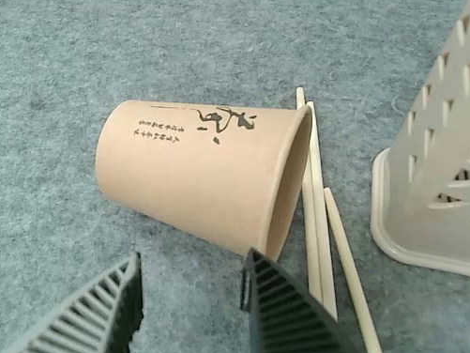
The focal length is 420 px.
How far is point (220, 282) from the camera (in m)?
0.20
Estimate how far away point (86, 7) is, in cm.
31.7
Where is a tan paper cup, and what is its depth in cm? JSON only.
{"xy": [212, 171], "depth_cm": 15.5}
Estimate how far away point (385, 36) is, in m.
0.28
